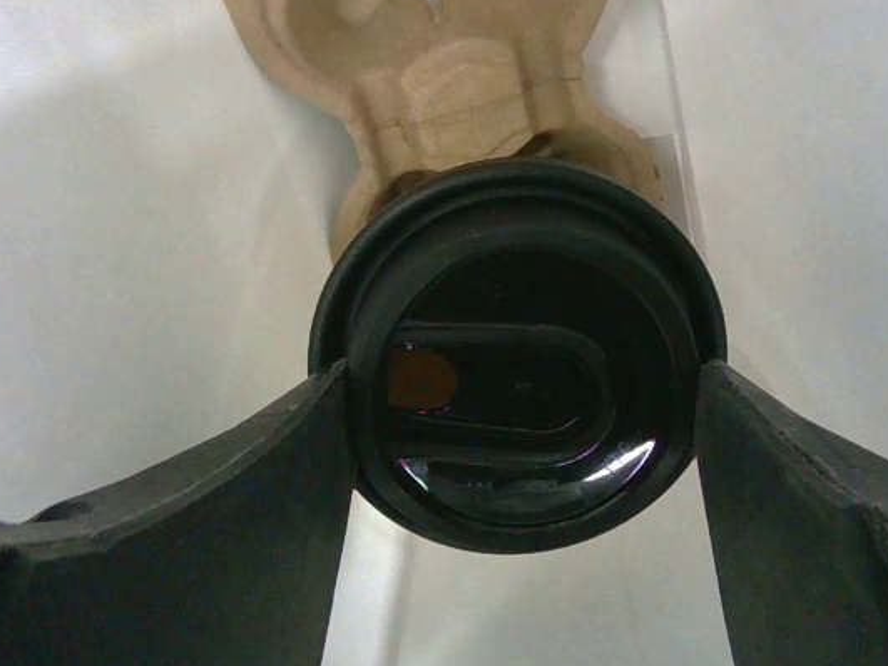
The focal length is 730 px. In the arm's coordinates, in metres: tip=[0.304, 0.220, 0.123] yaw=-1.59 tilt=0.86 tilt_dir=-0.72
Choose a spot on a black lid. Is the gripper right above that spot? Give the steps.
Black lid: at (519, 315)
Spot straight below the gripper: (524, 378)
Gap right in the image ~ -0.004 m
Gap up in the image ~ 0.015 m
Image right, in the arm's axes = (cos(yaw), sin(yaw)) = (cos(-1.59), sin(-1.59)) = (-0.019, -1.000)
Image up, in the arm's axes = (-sin(yaw), cos(yaw)) = (1.000, -0.019)
Move = gap right * image right + gap up * image up = -0.004 * (-0.019, -1.000) + 0.015 * (1.000, -0.019) = (0.015, 0.004) m
Goal = tip + move = (0.304, 0.220) + (0.015, 0.004) = (0.319, 0.224) m
Length of the move = sqrt(0.015**2 + 0.004**2) = 0.016 m
Lined up (within 0.02 m)? 0.016 < 0.02, so yes
